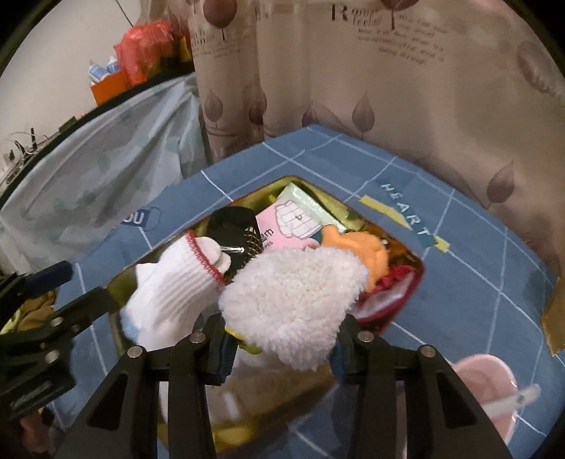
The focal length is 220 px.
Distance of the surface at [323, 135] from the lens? 40.0 cm
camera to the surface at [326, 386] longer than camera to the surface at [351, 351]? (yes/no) Yes
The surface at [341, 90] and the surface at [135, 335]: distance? 49.1 cm
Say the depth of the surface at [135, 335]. 13.7 cm
